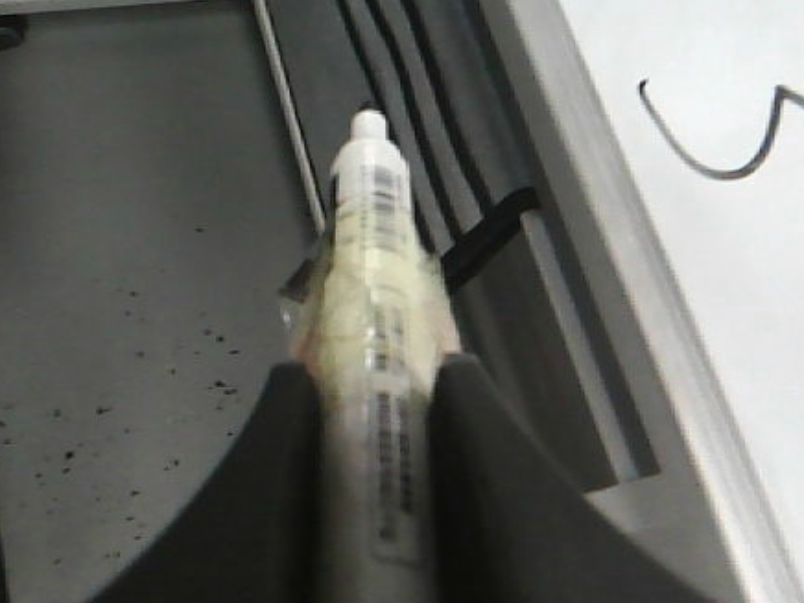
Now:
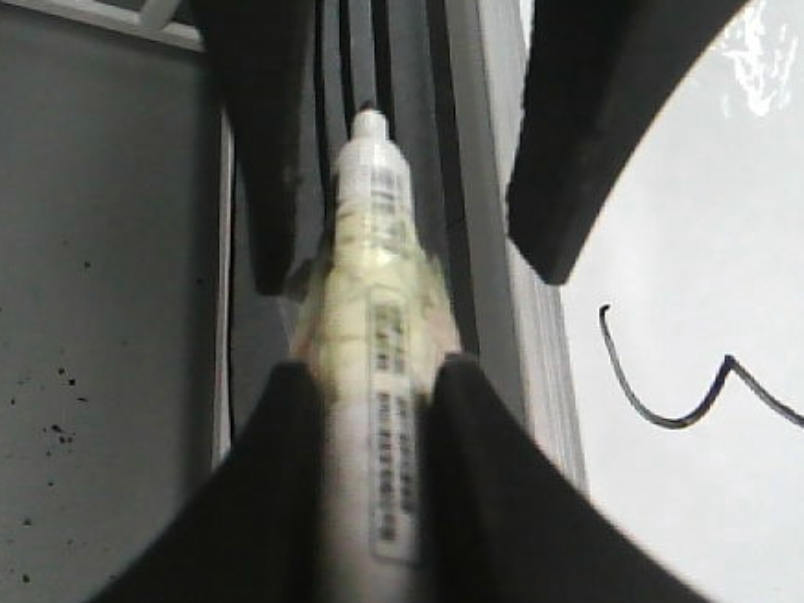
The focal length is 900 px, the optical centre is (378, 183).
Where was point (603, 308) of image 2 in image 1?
[642, 84]
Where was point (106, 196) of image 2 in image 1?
[194, 163]
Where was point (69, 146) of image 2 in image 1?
[145, 128]
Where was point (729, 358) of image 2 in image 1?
[780, 89]
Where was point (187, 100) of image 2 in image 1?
[239, 50]
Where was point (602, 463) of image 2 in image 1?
[677, 236]
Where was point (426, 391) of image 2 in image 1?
on the gripper
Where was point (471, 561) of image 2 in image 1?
on the gripper
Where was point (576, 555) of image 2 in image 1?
on the gripper
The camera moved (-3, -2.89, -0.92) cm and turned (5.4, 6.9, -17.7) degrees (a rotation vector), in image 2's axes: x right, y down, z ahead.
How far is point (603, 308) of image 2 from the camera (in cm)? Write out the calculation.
Same point in image 1: (642, 84)
Lens distortion: small
Without the rotation = (642, 84) rotated by (-5.4, -6.9, 17.7) degrees = (533, 235)
Parallax in y = 235 - 308 = -73 px
Pixels from centre = 235 - 183 = 52 px
Depth = (focal length * move down - pixels from centre * move ahead) / parallax = (900 * (-2.89) - 52 * (-0.92)) / (-73) = (-2601 - (-47.84)) / (-73) = -2553.16 / (-73) = 35.0 cm
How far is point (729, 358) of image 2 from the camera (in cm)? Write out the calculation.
Same point in image 1: (780, 89)
Lens distortion: small
Without the rotation = (780, 89) rotated by (-5.4, -6.9, 17.7) degrees = (654, 280)
Parallax in y = 280 - 358 = -78 px
Pixels from centre = 280 - 183 = 97 px
Depth = (focal length * move down - pixels from centre * move ahead) / parallax = (900 * (-2.89) - 97 * (-0.92)) / (-78) = (-2601 - (-89.24)) / (-78) = -2511.76 / (-78) = 32.2 cm
